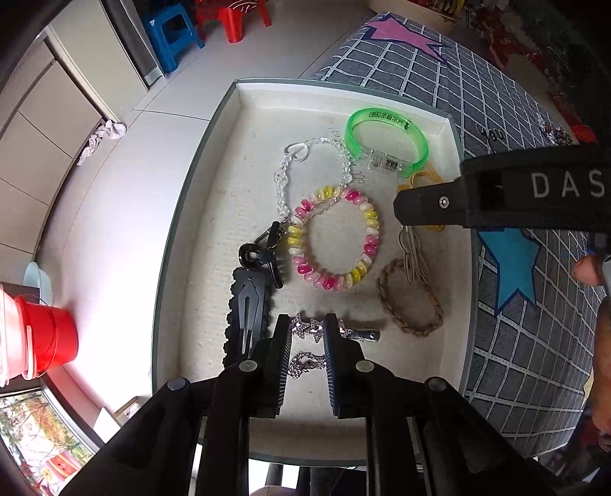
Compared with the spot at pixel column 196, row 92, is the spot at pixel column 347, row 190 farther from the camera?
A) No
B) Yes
A) No
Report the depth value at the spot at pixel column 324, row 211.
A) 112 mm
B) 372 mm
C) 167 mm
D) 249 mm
C) 167 mm
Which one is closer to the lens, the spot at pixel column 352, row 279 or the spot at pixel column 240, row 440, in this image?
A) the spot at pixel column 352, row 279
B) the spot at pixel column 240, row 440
B) the spot at pixel column 240, row 440
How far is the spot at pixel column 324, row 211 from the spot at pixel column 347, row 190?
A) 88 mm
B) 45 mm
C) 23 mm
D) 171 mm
C) 23 mm
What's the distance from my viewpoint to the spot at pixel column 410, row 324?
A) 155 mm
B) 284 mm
A) 155 mm
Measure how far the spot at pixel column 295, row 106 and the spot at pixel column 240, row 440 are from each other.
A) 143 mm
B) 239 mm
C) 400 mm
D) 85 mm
B) 239 mm
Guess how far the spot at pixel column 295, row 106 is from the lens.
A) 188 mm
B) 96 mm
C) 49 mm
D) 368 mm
A) 188 mm
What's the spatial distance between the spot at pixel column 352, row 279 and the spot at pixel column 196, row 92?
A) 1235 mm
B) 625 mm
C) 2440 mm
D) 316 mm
A) 1235 mm
